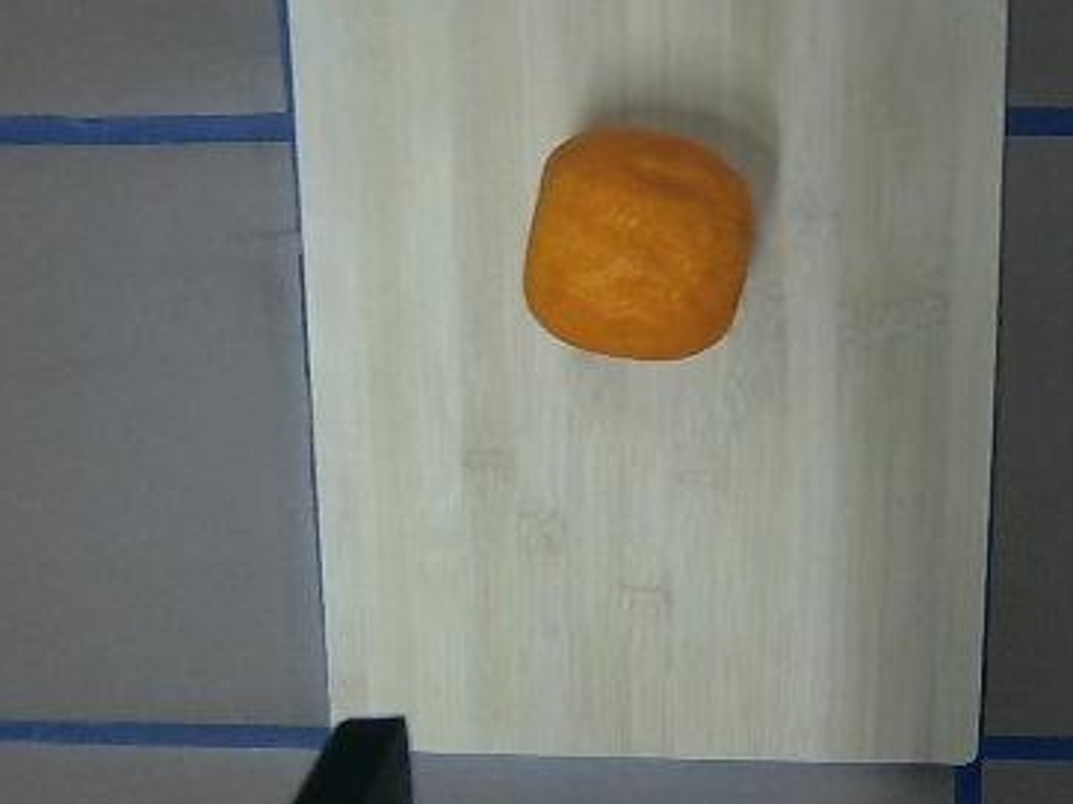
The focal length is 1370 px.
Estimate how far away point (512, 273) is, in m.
0.460
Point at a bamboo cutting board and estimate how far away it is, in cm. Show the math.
Location: (713, 551)
Opposite edges: (305, 294), (994, 299)
Apparent size = √((994 - 305)² + (299 - 294)²) = 689 px
True size ≈ 23.1 cm
Depth = focal length × true size / apparent size = 1370 × 23.1 / 689 = 45.9 cm
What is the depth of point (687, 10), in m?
0.441
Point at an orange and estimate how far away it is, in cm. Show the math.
Location: (639, 217)
Opposite edges: (617, 357), (662, 130)
Apparent size = √((662 - 617)² + (357 - 130)²) = 231 px
True size ≈ 6.9 cm
Depth = focal length × true size / apparent size = 1370 × 6.9 / 231 = 40.9 cm
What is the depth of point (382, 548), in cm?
47.9
